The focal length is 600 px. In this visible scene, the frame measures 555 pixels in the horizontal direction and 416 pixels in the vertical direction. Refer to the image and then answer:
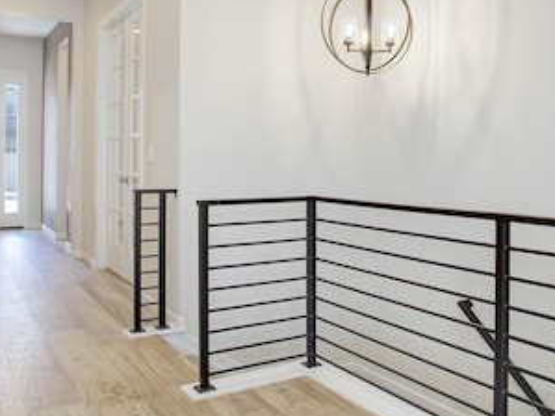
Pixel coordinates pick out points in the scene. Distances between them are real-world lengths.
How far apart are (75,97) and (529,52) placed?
464cm

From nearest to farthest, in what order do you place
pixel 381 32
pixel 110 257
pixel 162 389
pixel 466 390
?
pixel 162 389, pixel 466 390, pixel 381 32, pixel 110 257

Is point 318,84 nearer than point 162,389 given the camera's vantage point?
No

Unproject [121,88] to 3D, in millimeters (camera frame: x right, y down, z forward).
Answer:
(-1319, -1040, 5220)

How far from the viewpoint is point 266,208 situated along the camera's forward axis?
394 centimetres

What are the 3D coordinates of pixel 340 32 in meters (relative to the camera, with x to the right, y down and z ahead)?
(0.46, -1.27, 4.22)

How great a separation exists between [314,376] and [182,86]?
1.84 meters

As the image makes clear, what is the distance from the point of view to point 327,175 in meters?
4.19

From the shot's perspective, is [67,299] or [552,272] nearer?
[552,272]

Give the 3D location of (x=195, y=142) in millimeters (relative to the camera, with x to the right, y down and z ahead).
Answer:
(-485, -410, 3687)

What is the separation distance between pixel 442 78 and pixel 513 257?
3.74 feet

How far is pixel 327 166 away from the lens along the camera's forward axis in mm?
4186

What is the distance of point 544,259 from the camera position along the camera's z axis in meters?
2.93

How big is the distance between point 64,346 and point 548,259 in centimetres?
260

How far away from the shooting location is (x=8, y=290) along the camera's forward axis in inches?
190

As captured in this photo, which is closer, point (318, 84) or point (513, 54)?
point (513, 54)

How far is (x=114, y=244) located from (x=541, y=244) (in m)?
3.69

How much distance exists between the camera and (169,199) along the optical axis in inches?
153

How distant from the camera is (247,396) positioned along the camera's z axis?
2730 mm

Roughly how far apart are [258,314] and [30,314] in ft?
4.85

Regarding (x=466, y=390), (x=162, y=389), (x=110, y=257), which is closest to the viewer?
(x=162, y=389)

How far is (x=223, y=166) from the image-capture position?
3.79 metres

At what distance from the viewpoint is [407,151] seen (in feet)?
12.5
